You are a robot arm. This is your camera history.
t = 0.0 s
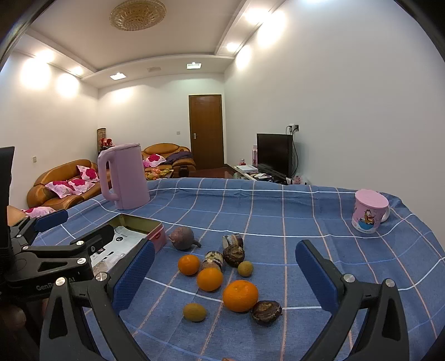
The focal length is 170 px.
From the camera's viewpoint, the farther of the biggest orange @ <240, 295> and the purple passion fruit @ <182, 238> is the purple passion fruit.
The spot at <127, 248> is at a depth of 31.4 cm.
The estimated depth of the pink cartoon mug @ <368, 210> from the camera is 29.3 cm.
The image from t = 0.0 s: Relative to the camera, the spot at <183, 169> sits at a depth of 339.2 cm.
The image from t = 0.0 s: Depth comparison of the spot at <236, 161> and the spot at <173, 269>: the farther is the spot at <236, 161>.
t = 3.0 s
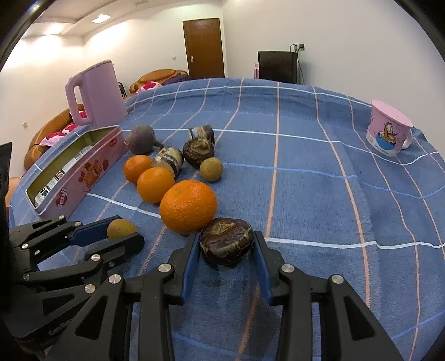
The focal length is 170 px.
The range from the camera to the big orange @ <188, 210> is 11.7 cm.
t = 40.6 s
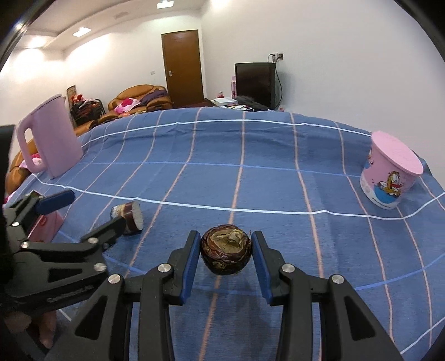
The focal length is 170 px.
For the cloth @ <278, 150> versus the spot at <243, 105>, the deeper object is the spot at <243, 105>.
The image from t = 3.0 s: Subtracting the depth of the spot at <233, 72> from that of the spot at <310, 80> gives -203.5 cm.
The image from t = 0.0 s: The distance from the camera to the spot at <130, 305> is 18.1 cm.
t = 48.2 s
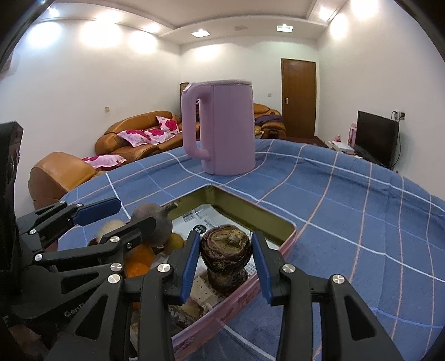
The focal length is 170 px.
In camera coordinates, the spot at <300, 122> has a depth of 370.6 cm.
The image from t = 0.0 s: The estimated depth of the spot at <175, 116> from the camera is 400.8 cm.
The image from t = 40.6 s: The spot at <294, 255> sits 14.0 cm from the camera.
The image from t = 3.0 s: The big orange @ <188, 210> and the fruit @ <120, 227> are 6.4 cm apart.
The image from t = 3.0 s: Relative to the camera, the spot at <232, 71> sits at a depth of 322.5 cm.
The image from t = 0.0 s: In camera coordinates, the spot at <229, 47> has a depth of 251.8 cm.
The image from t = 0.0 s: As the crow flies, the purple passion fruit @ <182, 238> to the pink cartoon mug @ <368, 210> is 42.1 cm.
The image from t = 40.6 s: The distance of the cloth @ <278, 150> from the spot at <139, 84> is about 427.2 cm.
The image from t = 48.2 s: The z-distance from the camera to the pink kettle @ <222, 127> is 34.3 cm.
